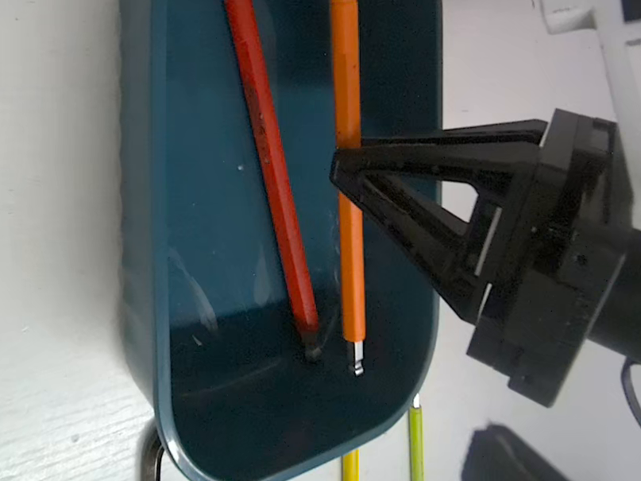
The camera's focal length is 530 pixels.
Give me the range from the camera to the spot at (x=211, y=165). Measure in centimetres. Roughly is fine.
The depth is 27 cm.
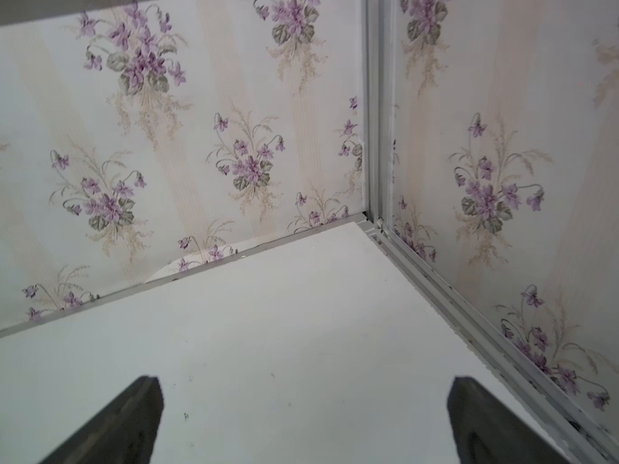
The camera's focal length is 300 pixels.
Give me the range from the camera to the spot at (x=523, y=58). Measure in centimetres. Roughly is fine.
The depth is 27 cm.
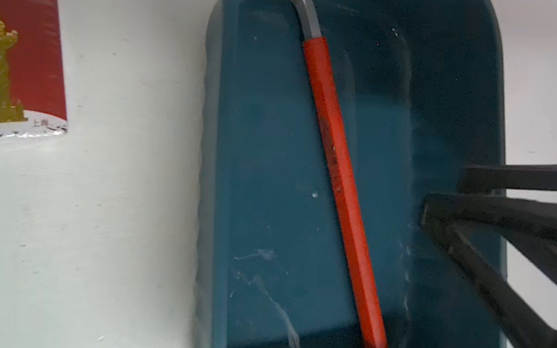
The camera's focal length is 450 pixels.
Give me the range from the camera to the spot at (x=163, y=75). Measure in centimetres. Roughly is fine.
The depth is 23 cm.
